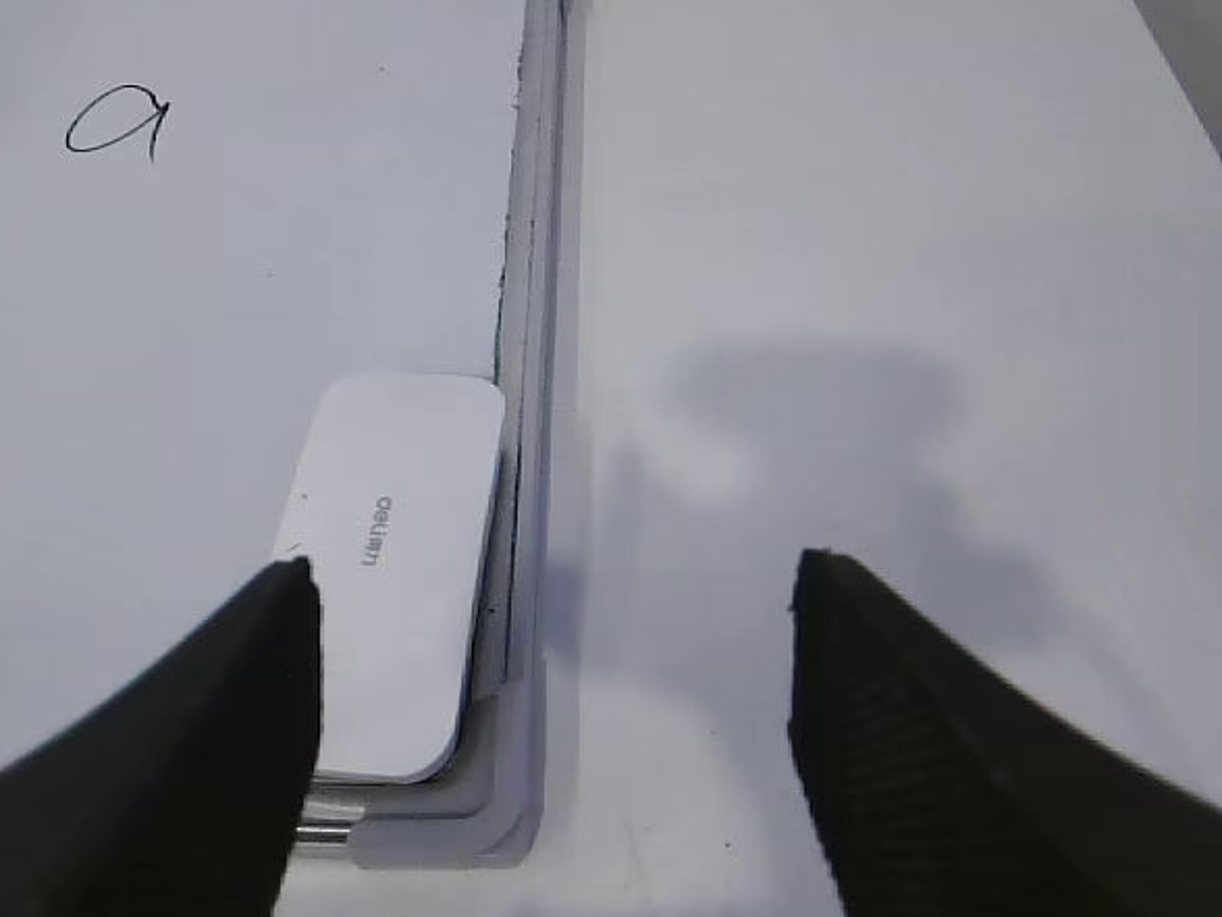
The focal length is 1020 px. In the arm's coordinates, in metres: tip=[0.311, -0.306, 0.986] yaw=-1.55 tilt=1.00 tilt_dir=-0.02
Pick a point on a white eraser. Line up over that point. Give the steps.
White eraser: pixel (393, 572)
Spot straight below the gripper: (501, 877)
Offset right in the picture ≈ -0.033 m
Offset up in the picture ≈ 0.077 m
Picture right, in the arm's axes = (cos(yaw), sin(yaw)) = (cos(-1.55), sin(-1.55)) = (0.021, -1.000)
Picture up, in the arm's axes = (-sin(yaw), cos(yaw)) = (1.000, 0.021)
Move = offset right · picture right + offset up · picture up = -0.033 · (0.021, -1.000) + 0.077 · (1.000, 0.021) = (0.076, 0.035) m
New position = tip + move = (0.311, -0.306) + (0.076, 0.035) = (0.387, -0.271) m
Length of the move = √(0.076² + 0.035²) = 0.084 m
Lined up before moving (within 0.02 m)? 0.084 ≥ 0.02, so no
